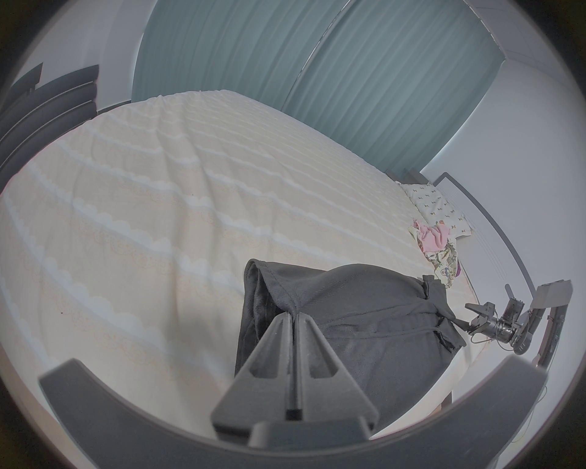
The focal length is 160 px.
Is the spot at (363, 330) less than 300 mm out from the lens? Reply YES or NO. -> YES
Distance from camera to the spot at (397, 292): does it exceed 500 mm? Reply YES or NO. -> NO
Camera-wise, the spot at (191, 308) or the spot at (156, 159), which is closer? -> the spot at (191, 308)
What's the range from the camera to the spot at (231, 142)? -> 320 mm
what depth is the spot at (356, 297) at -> 188 mm
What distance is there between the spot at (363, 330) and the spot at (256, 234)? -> 183 mm
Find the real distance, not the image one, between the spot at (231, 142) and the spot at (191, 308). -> 348 mm
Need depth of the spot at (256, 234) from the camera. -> 198 mm
